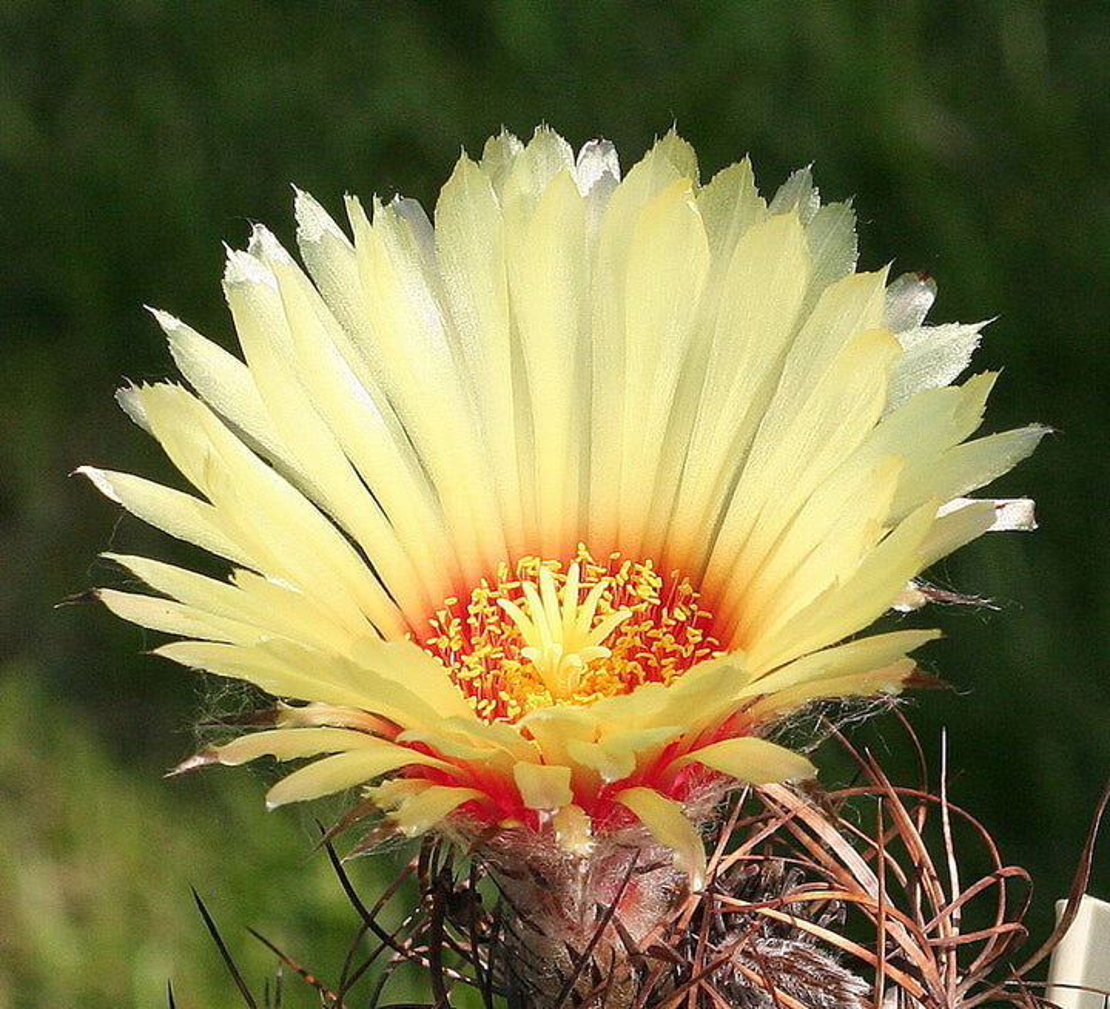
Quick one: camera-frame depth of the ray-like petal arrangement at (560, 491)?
0.228 m
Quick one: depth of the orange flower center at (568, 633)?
0.225 m
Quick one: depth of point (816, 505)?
0.204 m
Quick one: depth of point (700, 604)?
0.229 m
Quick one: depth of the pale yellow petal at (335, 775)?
0.189 m
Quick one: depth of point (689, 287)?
0.212 m
